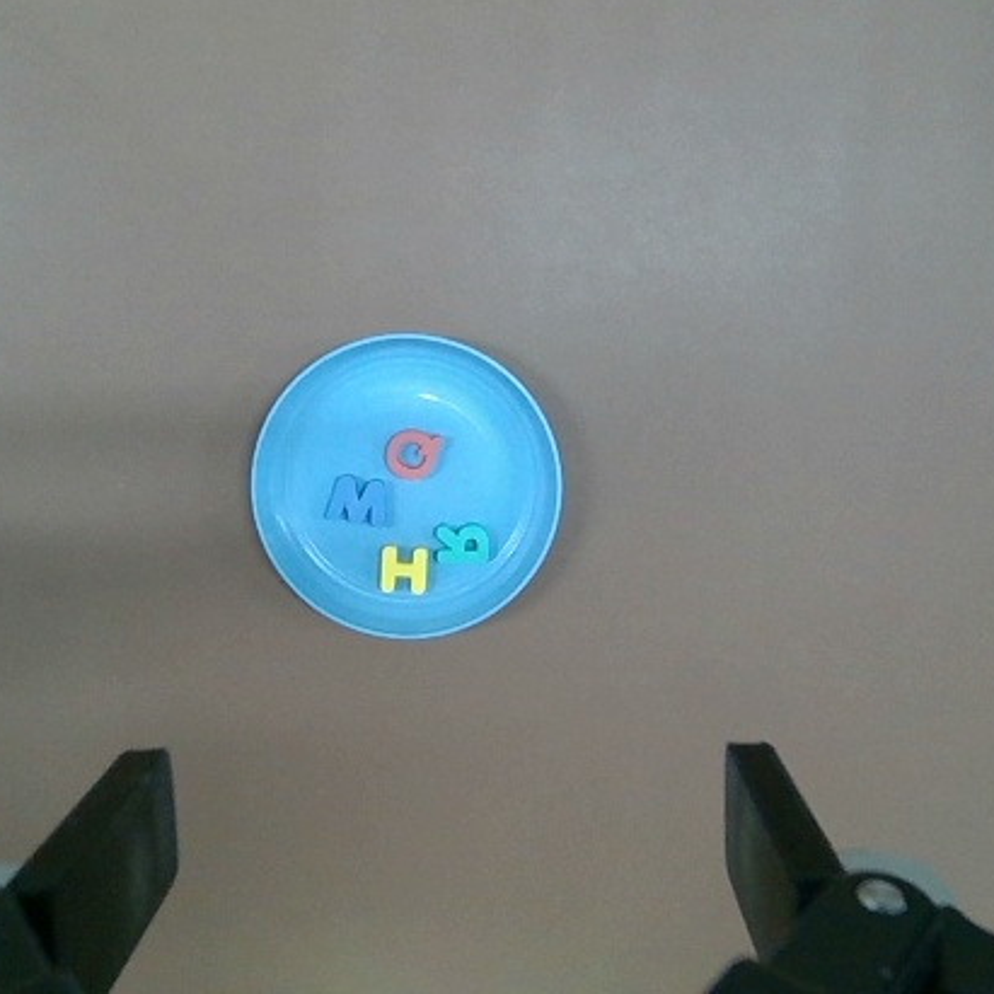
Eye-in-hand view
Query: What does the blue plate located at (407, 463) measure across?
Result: 19.6 centimetres
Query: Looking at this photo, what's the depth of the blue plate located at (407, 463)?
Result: 60.9 centimetres
